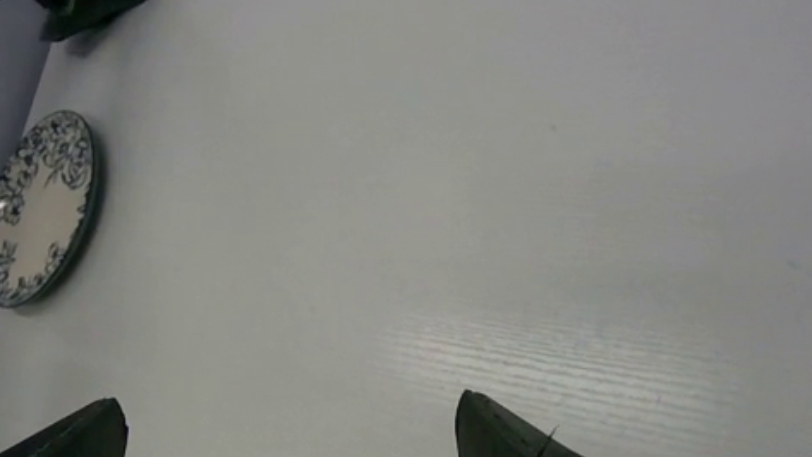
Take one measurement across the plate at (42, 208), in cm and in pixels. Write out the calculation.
True size: about 20.9 cm
Edges: (5, 306), (77, 115)
Size in pixels = sqrt((77 - 5)^2 + (306 - 115)^2) = 204 px
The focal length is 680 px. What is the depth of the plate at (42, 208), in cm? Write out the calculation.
Depth = focal length * true size / size in pixels = 680 * 20.9 / 204 = 69.7 cm
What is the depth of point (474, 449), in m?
0.133
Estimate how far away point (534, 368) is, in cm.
34.4
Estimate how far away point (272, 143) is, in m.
0.510
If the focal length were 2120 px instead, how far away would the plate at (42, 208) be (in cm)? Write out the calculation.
Depth = focal length * true size / size in pixels = 2120 * 20.9 / 204 = 217.2 cm
